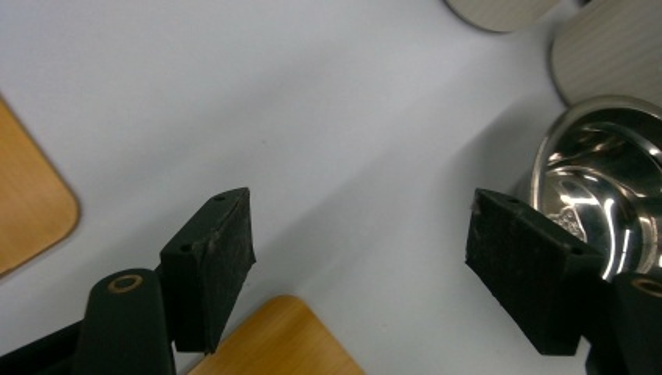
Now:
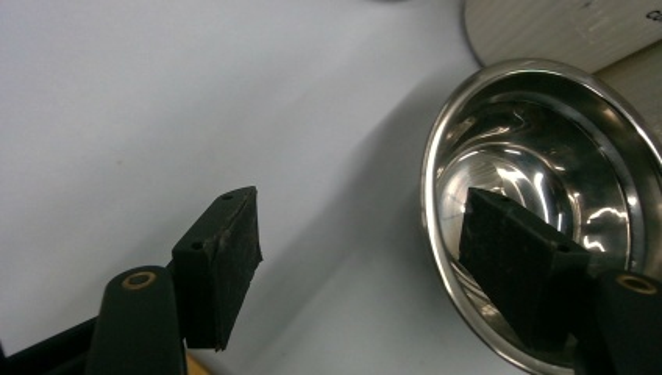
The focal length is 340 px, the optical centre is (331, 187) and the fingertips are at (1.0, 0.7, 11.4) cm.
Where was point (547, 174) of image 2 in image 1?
[619, 200]
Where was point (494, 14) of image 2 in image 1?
[585, 55]
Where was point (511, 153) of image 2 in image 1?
[587, 179]
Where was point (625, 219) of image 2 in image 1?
out of view
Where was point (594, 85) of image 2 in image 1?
out of view
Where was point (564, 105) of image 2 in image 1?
[644, 140]
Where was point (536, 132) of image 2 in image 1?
[615, 162]
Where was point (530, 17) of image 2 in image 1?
[622, 61]
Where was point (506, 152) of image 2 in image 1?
[583, 177]
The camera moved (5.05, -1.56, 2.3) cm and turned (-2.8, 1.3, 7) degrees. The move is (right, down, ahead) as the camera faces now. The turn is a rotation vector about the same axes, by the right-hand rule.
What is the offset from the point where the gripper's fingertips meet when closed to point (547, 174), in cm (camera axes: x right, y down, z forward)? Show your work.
In image 1: (619, 200)
Lens distortion: small
With the camera's turn undone = (619, 200) rotated by (2.8, -1.3, -7) degrees = (605, 149)
Disparity in x = 605 - 547 = 58 px
Pixels from centre = 605 - 331 = 274 px
Depth = (focal length * move right - pixels from centre * move ahead) / disparity = (340 * 5.05 - 274 * 2.3) / 58 = (1717 - 630.2) / 58 = 1086.8 / 58 = 18.7 cm
Right of the camera ≈ 12.0 cm
Down from the camera ≈ -0.8 cm
From the fingertips = (right, down, depth) - fingertips = (12.0, -0.8, 18.7) - (1.0, 0.7, 11.4) = (11.0, -1.5, 7.3) cm
If I closed now, would that point be between the fingertips? no
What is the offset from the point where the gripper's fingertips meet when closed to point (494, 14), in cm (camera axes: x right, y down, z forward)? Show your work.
In image 1: (585, 55)
Lens distortion: small
With the camera's turn undone = (585, 55) rotated by (2.8, -1.3, -7) degrees = (560, 8)
Disparity in x = 560 - 494 = 66 px
Pixels from centre = 560 - 331 = 229 px
Depth = (focal length * move right - pixels from centre * move ahead) / disparity = (340 * 5.05 - 229 * 2.3) / 66 = (1717 - 526.7) / 66 = 1190.3 / 66 = 18.0 cm
Right of the camera ≈ 8.7 cm
Down from the camera ≈ -9.3 cm
From the fingertips = (right, down, depth) - fingertips = (8.7, -9.3, 18.0) - (1.0, 0.7, 11.4) = (7.7, -10.0, 6.6) cm
If I closed now, would that point be between the fingertips? no
